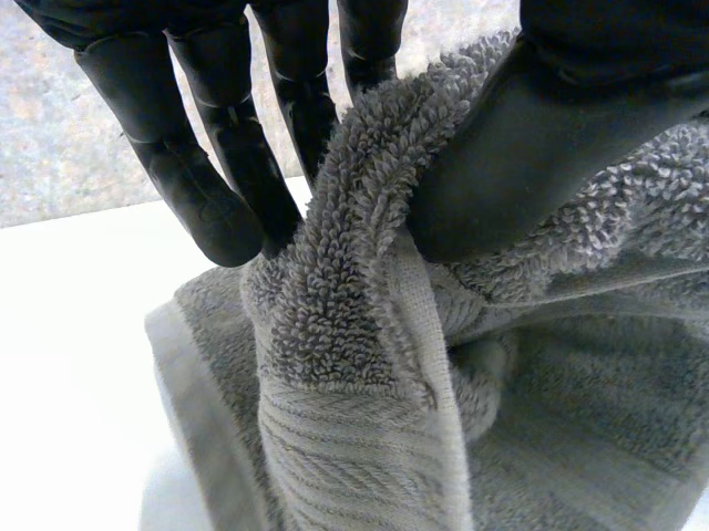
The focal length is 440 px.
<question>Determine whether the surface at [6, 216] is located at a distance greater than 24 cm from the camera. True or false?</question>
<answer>true</answer>
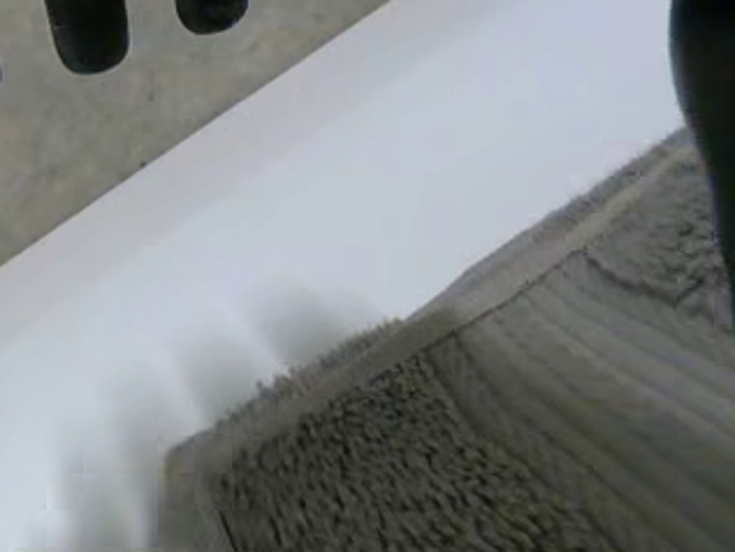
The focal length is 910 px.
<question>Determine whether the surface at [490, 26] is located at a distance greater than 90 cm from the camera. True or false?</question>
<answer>false</answer>
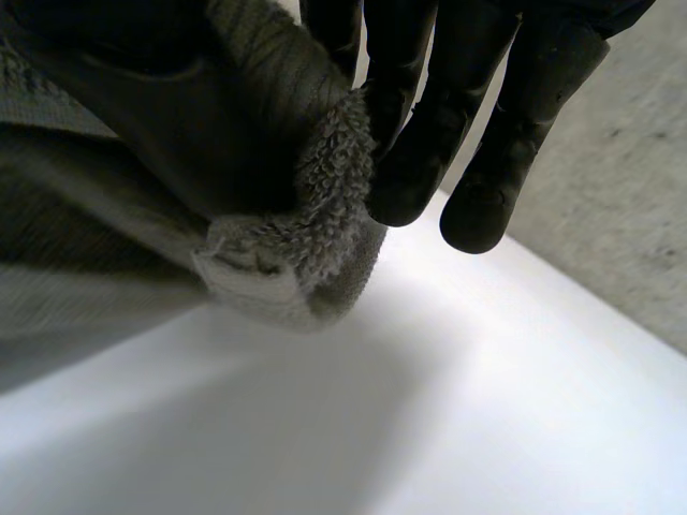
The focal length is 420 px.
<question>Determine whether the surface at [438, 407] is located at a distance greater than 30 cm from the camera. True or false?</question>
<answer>false</answer>
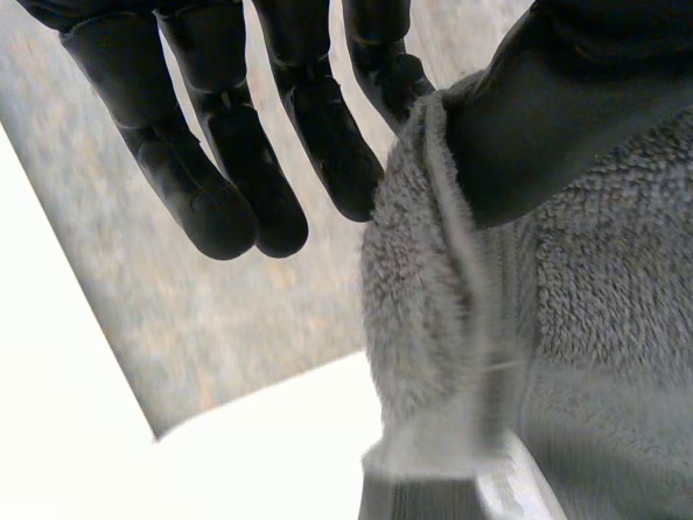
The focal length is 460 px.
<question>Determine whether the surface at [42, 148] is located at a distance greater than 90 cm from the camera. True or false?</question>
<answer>false</answer>
